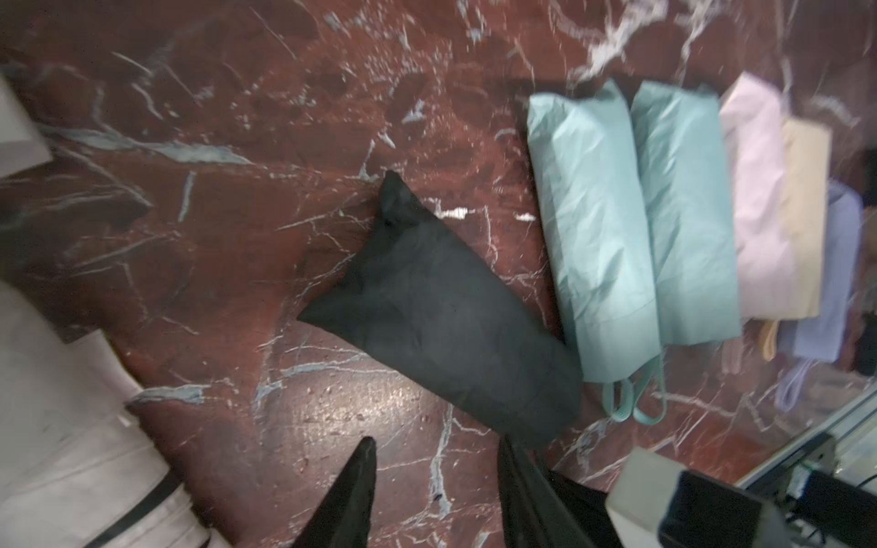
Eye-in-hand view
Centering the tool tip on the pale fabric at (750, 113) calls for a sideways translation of 230 millimeters to the right.
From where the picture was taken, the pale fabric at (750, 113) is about 225 millimeters away.
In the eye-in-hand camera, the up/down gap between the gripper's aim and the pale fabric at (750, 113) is 85 millimeters up.
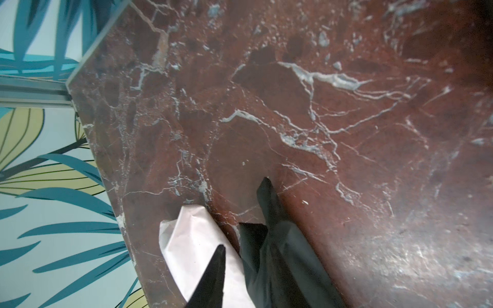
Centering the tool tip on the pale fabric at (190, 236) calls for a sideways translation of 53 millimeters to the left.
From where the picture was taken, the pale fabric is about 165 millimeters away.
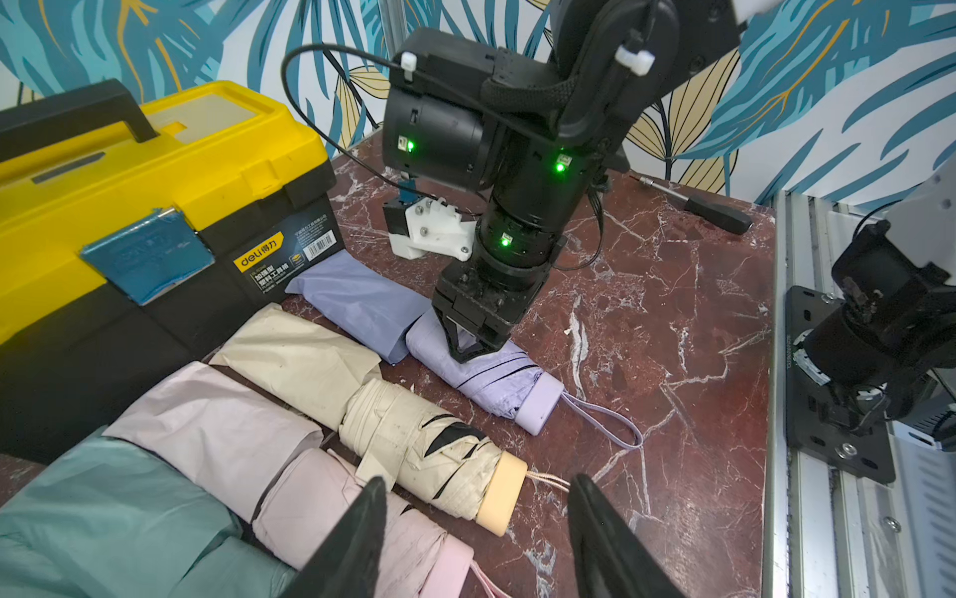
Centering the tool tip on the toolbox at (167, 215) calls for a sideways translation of 253 millimeters to the left.
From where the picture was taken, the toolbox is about 272 millimeters away.
